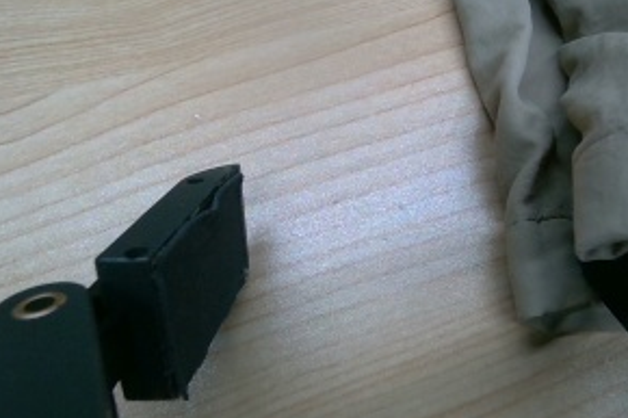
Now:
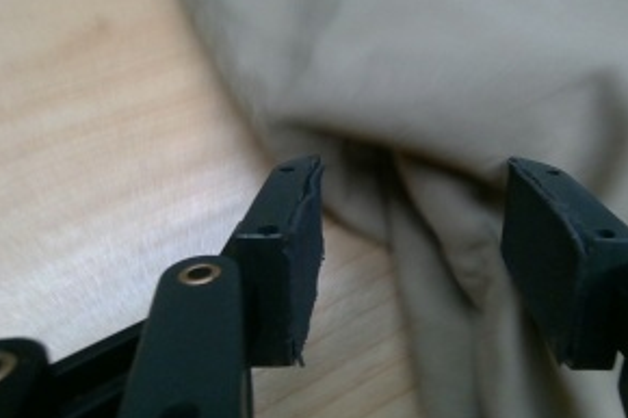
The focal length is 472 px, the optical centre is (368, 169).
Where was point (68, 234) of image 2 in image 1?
[182, 13]
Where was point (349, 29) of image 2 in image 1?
out of view
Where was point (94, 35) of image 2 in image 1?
out of view
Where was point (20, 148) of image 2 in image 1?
out of view
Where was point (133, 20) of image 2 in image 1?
out of view
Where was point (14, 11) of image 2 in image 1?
out of view
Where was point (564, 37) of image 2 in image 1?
out of view
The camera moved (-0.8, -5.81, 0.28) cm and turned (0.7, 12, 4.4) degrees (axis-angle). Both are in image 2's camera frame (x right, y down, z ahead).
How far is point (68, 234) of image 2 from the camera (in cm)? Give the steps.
In image 1: (182, 13)
Lens distortion: small
Without the rotation = (182, 13) rotated by (-0.7, -12, -4.4) degrees = (43, 22)
Disparity in y = 22 - 234 = -212 px
Pixels from centre = 22 - 169 = -147 px
Depth = (focal length × move down - pixels from centre × move ahead) / disparity = (472 × (-5.81) - (-147) × 0.28) / (-212) = (-2742.32 - (-41.16)) / (-212) = -2701.16 / (-212) = 12.7 cm
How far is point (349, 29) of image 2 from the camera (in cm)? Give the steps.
In image 1: out of view, so can't triangulate
Estimated depth ≈ 16.4 cm
